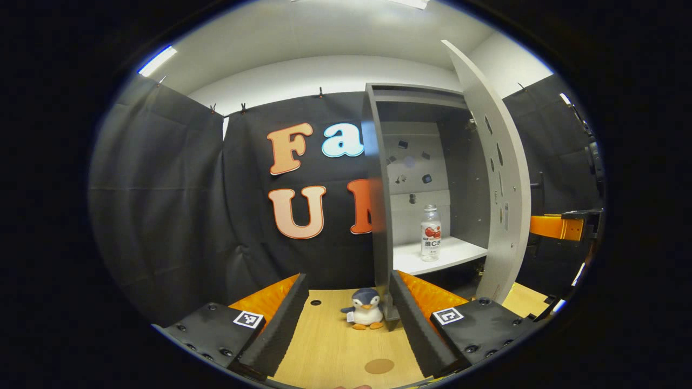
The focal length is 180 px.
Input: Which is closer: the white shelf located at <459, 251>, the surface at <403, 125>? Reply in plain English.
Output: Weighing the white shelf located at <459, 251> against the surface at <403, 125> for camera distance, the nearer is the white shelf located at <459, 251>.
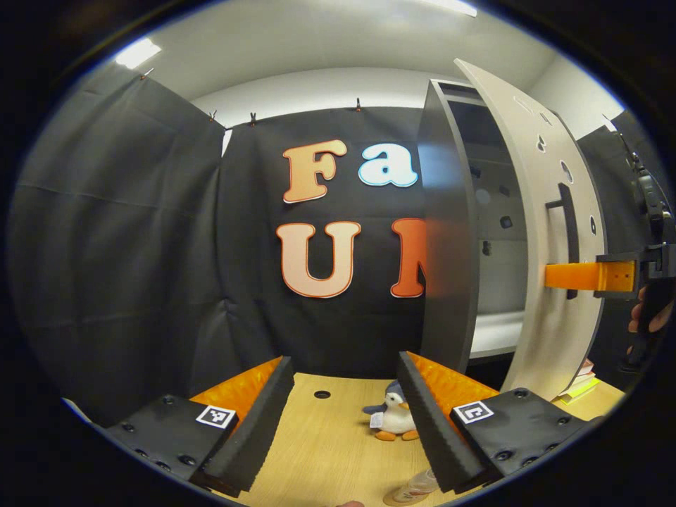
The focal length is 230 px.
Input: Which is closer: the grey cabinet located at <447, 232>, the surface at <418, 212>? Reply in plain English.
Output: Weighing the grey cabinet located at <447, 232> against the surface at <418, 212> for camera distance, the nearer is the grey cabinet located at <447, 232>.
